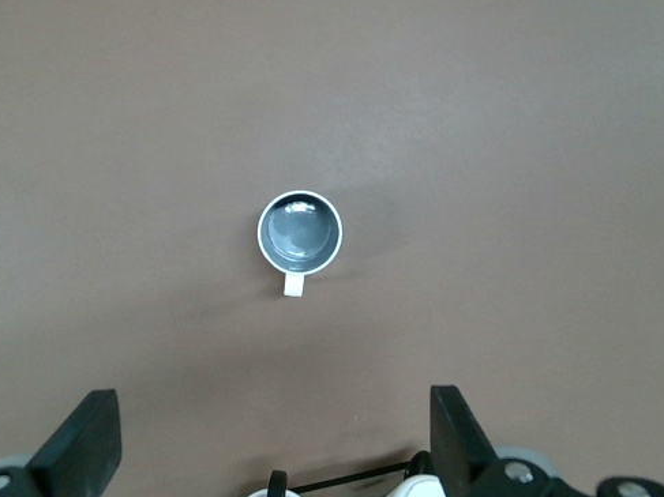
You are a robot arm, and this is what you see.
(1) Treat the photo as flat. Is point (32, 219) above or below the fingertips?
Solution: above
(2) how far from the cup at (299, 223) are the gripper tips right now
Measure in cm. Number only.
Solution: 41.3
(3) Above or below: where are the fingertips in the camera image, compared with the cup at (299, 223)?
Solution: below
